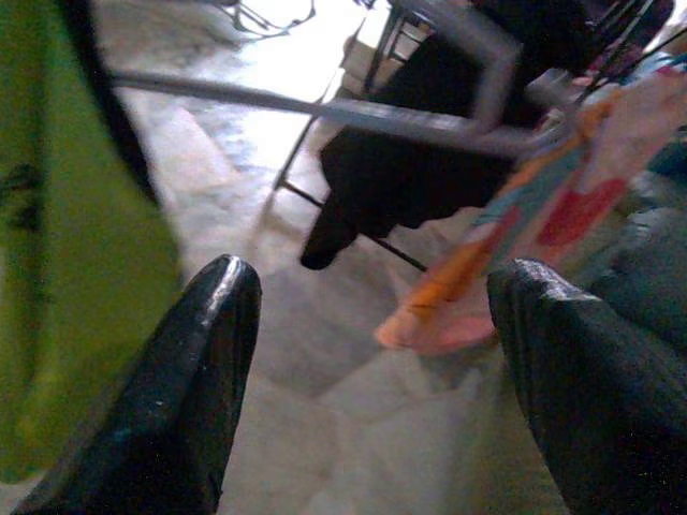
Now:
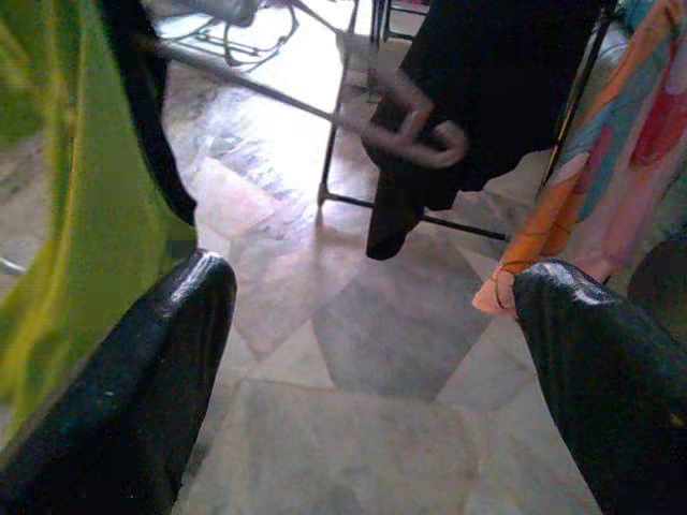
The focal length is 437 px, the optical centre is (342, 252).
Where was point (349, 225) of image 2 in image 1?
[295, 218]
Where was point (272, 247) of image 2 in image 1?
[214, 214]
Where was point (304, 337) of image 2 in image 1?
hidden
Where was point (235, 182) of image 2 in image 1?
[201, 141]
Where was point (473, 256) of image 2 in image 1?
[399, 282]
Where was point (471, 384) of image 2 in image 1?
[355, 395]
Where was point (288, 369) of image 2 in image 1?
hidden
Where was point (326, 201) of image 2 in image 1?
[282, 188]
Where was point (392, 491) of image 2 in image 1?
[248, 470]
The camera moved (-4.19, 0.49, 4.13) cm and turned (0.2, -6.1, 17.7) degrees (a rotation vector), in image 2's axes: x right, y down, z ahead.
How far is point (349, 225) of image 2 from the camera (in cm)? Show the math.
In image 1: (295, 218)
Lens distortion: small
Without the rotation = (295, 218) rotated by (-0.2, 6.1, -17.7) degrees = (333, 228)
Parallax in x = 333 - 349 = -16 px
Pixels from centre = 333 - 342 = -9 px
Depth = (focal length · move right - pixels from centre · move ahead) / parallax = (437 · (-4.19) - (-9) · 4.13) / (-16) = (-1831.03 - (-37.17)) / (-16) = -1793.86 / (-16) = 112.1 cm
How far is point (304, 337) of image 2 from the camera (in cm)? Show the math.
In image 1: hidden, so can't triangulate
Estimated depth ≈ 88.3 cm
